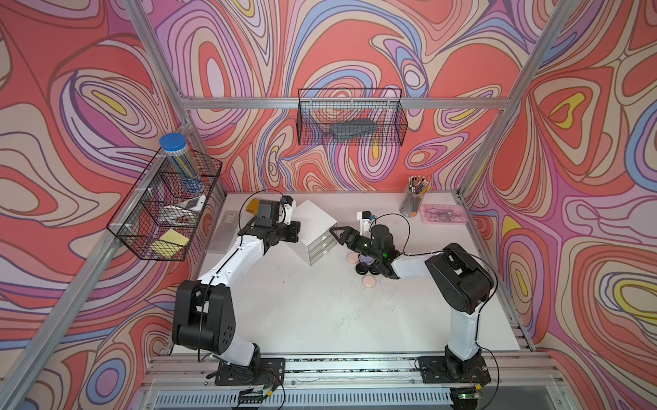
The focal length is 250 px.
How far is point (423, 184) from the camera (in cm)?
104.4
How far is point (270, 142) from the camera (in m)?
1.059
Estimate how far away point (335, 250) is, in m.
1.022
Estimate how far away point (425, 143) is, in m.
1.074
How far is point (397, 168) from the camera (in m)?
1.171
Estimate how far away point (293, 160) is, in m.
1.129
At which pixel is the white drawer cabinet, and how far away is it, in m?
(314, 239), 0.886 m
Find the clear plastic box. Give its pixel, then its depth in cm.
(229, 222), 108.3 cm
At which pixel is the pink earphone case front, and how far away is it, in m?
(367, 279), 0.928 m
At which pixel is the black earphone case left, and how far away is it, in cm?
(361, 268), 95.2 cm
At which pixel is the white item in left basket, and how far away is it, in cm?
(198, 203), 74.1 cm
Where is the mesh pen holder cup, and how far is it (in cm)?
(412, 203), 108.7 cm
